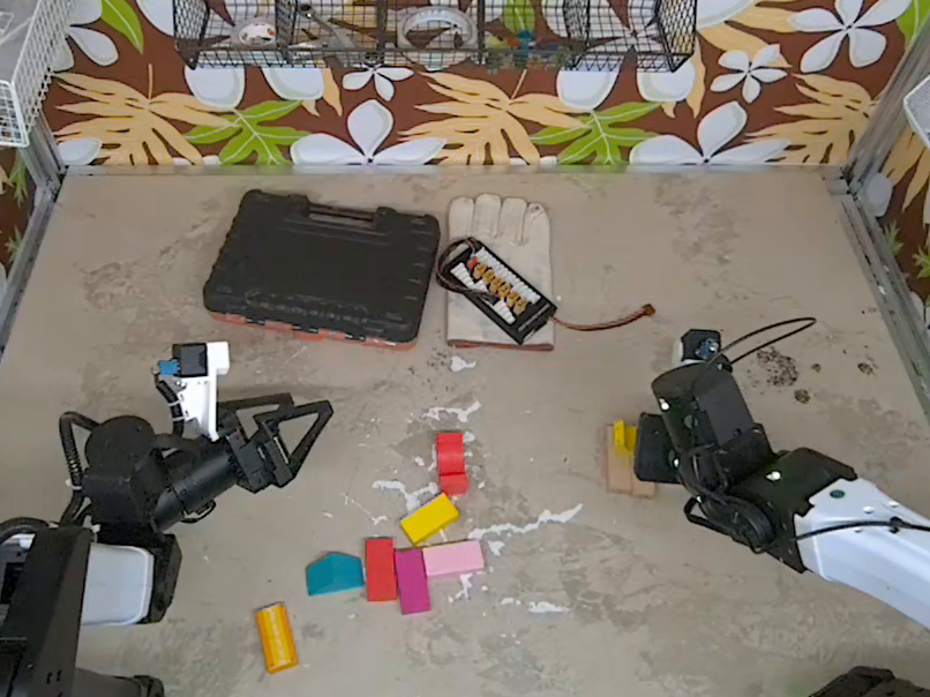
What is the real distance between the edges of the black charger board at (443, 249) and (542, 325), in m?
0.160
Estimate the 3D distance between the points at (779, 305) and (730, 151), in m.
0.274
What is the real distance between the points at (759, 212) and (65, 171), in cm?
101.0
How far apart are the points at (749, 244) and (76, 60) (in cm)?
93.9
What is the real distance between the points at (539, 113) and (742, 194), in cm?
31.8
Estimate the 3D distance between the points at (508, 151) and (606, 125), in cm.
14.6
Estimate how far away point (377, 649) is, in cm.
83.1
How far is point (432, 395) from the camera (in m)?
1.000
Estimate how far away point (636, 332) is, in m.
1.068
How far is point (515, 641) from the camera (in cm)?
82.9
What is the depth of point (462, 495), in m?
0.924
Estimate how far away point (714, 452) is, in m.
0.666
